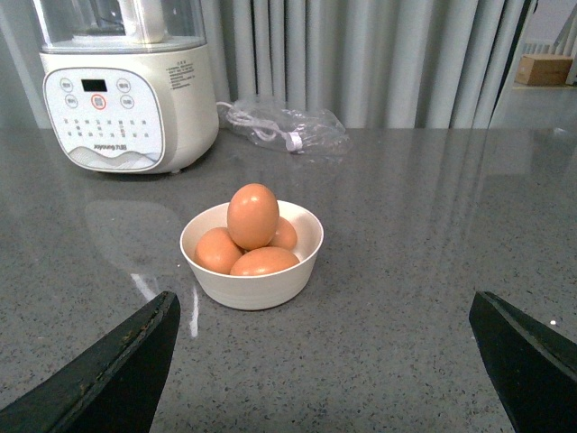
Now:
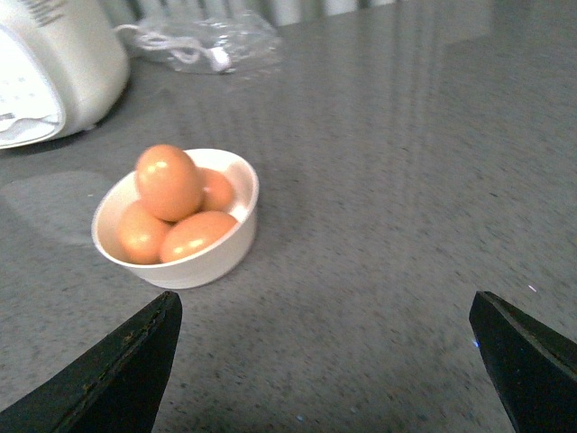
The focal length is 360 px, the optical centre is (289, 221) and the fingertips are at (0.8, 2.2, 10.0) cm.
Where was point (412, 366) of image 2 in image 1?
[443, 419]
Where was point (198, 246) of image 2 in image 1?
[263, 271]
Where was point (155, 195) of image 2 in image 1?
[240, 222]
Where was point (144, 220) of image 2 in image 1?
[223, 241]
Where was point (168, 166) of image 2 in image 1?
[259, 202]
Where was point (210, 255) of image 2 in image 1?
[270, 282]
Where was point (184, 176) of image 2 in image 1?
[268, 212]
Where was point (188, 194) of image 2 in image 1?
[266, 229]
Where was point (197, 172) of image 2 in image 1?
[277, 213]
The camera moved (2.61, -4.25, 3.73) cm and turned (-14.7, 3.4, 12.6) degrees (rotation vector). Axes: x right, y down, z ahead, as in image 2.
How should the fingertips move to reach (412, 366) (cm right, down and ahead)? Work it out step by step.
Same point in image 1: (443, 419)
Lens distortion: small
Without the rotation = (443, 419) rotated by (14.7, -3.4, -12.6) degrees = (432, 278)
Disparity in y = 278 - 366 = -88 px
Pixels from centre = 278 - 221 = 57 px
Depth = (focal length · move down - pixels from centre · move ahead) / disparity = (360 · (-4.25) - 57 · 3.73) / (-88) = (-1530 - 212.61) / (-88) = -1742.61 / (-88) = 19.8 cm
Right of the camera = (x - centre x) · depth / focal length = (412 - 289) · 19.8 / 360 = 6.8 cm
Down from the camera = (y - centre y) · depth / focal length = (366 - 221) · 19.8 / 360 = 8.0 cm
Offset = (right, down, depth) - fingertips = (6.8, 8.0, 19.8) - (0.8, 2.2, 10.0) = (6.0, 5.8, 9.8) cm
If I closed now, would that point be between the fingertips? no
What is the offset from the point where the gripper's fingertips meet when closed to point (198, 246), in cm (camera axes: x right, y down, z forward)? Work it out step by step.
Same point in image 1: (263, 271)
Lens distortion: small
Without the rotation = (263, 271) rotated by (14.7, -3.4, -12.6) degrees = (243, 186)
Disparity in y = 186 - 246 = -60 px
Pixels from centre = 186 - 221 = -35 px
Depth = (focal length · move down - pixels from centre · move ahead) / disparity = (360 · (-4.25) - (-35) · 3.73) / (-60) = (-1530 - (-130.55)) / (-60) = -1399.45 / (-60) = 23.3 cm
Right of the camera = (x - centre x) · depth / focal length = (198 - 289) · 23.3 / 360 = -5.9 cm
Down from the camera = (y - centre y) · depth / focal length = (246 - 221) · 23.3 / 360 = 1.6 cm
Offset = (right, down, depth) - fingertips = (-5.9, 1.6, 23.3) - (0.8, 2.2, 10.0) = (-6.7, -0.6, 13.3) cm
If I closed now, would that point be between the fingertips? no
